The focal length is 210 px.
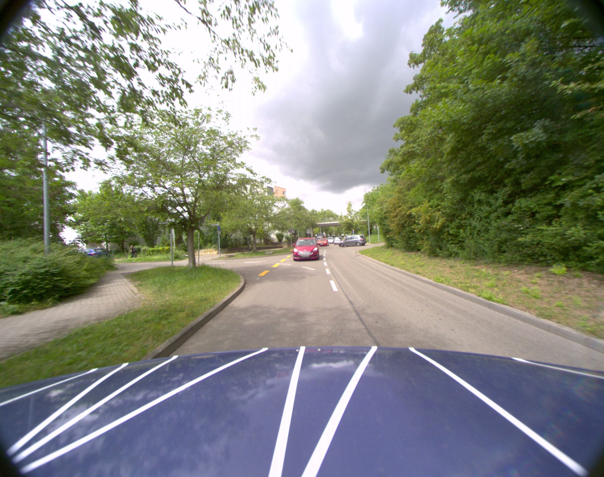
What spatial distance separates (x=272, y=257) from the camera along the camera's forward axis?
1946cm

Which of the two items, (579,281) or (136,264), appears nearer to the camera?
(579,281)

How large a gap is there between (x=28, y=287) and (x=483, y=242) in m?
13.2

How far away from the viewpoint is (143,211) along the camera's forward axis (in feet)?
25.5

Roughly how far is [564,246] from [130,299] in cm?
1146

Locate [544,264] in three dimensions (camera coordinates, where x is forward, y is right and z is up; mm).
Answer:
(5521, 6283, -628)

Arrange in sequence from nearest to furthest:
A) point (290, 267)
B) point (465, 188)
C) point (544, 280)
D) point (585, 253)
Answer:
point (585, 253), point (544, 280), point (465, 188), point (290, 267)

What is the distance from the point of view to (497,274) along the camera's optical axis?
239 inches

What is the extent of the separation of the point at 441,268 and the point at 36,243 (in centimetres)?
1393

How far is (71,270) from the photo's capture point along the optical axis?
659 cm

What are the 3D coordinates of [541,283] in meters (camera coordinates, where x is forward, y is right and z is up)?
(4.88, 5.49, -0.98)

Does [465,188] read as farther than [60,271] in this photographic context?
Yes

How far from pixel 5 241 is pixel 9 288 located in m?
4.48

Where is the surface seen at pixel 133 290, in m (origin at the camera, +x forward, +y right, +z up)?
(7.58, -6.07, -1.76)

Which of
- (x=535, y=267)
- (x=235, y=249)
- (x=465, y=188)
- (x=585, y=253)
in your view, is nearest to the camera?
(x=585, y=253)

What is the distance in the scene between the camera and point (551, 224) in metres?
5.40

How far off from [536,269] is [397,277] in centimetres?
361

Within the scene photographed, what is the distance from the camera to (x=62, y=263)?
19.4 feet

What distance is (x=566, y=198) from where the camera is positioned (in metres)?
4.67

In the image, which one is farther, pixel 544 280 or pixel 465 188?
pixel 465 188

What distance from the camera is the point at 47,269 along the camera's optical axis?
581 cm

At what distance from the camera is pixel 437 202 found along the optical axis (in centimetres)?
911

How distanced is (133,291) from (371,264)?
10.9 meters
